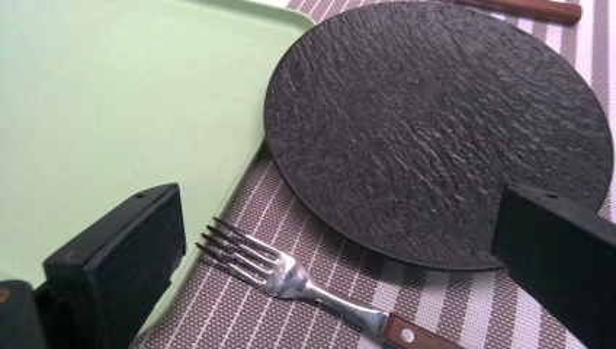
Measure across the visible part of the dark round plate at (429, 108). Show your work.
Real size ≈ 20.4 cm
Opposite edges: (271, 80), (604, 191)
Size in the image = √((604 - 271)² + (191 - 80)²) = 351 px
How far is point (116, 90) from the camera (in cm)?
24.4
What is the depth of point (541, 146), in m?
0.19
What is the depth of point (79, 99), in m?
0.24
